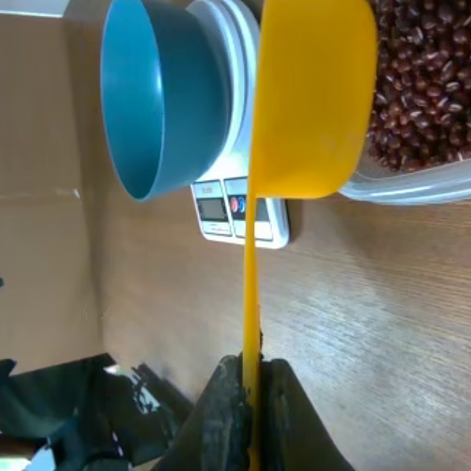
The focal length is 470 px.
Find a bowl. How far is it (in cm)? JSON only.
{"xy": [164, 73], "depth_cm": 32.2}
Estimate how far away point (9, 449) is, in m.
0.569
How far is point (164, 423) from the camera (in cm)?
65.6
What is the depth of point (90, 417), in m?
0.623
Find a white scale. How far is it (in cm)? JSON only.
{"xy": [226, 15], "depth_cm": 37.7}
